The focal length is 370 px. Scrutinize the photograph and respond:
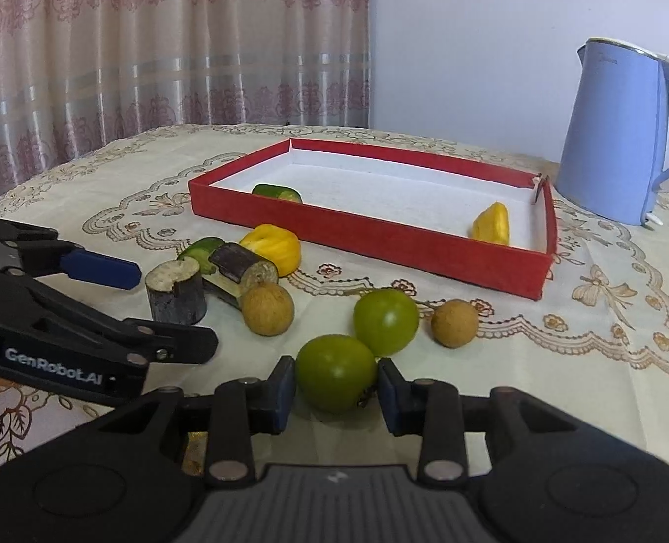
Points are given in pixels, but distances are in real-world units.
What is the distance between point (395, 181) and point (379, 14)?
3.736ft

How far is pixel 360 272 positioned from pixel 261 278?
0.252 ft

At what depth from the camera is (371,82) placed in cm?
130.3

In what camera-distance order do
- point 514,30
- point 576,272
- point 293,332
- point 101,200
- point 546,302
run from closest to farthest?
point 293,332
point 546,302
point 576,272
point 101,200
point 514,30

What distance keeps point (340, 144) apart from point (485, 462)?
396mm

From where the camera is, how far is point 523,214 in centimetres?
33.7

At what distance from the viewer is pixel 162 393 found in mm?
83

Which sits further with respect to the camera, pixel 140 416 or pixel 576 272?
pixel 576 272

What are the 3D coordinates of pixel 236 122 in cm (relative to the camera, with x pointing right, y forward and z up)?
(-30.9, 106.5, 47.1)

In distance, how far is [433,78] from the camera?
111.0 centimetres

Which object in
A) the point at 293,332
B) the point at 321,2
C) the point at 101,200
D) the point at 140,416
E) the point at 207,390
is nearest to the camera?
the point at 140,416

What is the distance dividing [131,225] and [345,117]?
1221 mm

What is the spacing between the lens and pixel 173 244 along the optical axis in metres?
0.290

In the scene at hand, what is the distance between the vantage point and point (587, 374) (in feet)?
0.547

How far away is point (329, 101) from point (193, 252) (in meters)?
1.235

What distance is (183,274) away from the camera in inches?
7.75

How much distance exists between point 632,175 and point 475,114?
0.834 m

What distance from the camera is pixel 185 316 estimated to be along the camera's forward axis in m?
0.200

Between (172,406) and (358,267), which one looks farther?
(358,267)

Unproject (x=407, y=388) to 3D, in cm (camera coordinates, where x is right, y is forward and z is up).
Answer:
(2.1, 10.3, -3.4)

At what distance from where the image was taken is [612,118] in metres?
0.322

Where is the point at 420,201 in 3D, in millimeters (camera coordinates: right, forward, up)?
(86, 359, 70)

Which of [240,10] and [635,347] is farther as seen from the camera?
[240,10]
